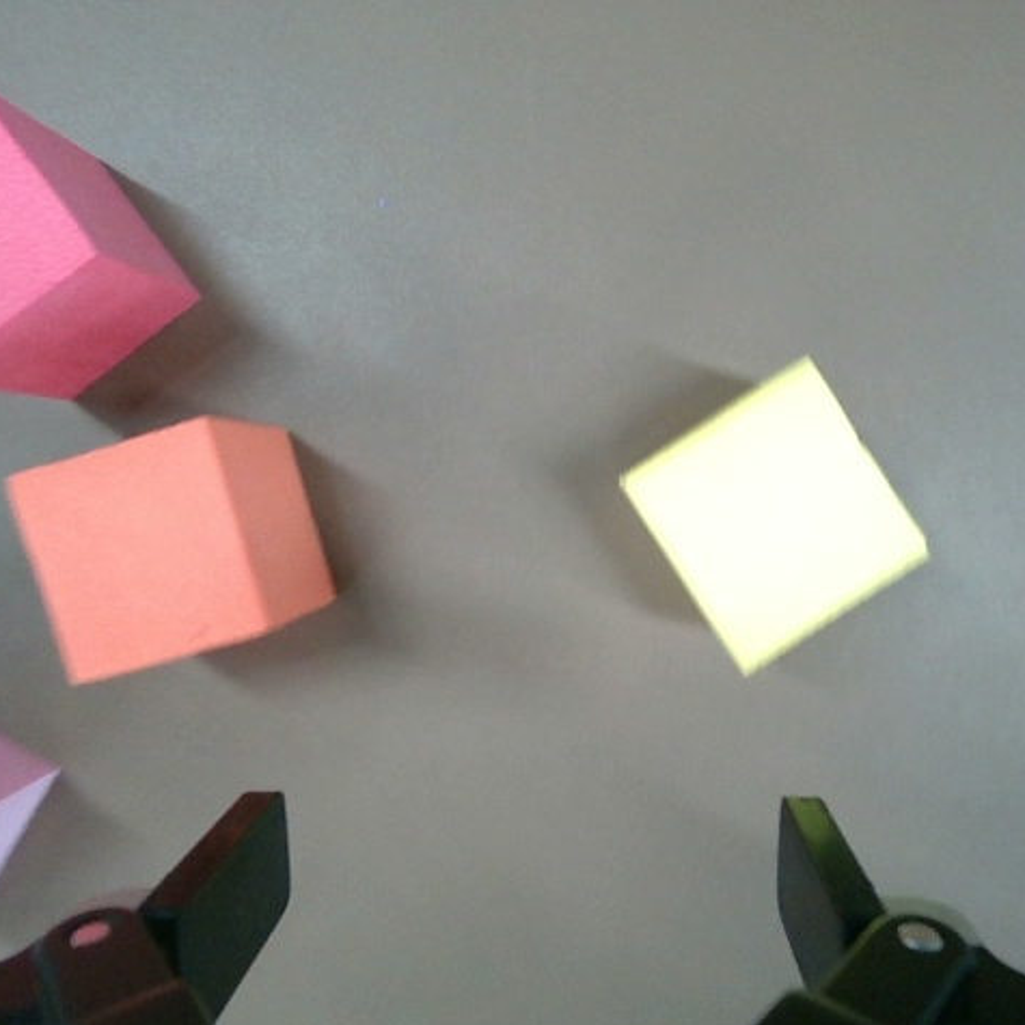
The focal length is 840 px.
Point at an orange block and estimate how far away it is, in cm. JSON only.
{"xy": [169, 547], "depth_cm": 23.3}
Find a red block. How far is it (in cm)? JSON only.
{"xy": [22, 238], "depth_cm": 22.6}
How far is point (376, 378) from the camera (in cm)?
28.7
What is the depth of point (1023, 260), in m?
0.280
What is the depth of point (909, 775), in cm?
29.2
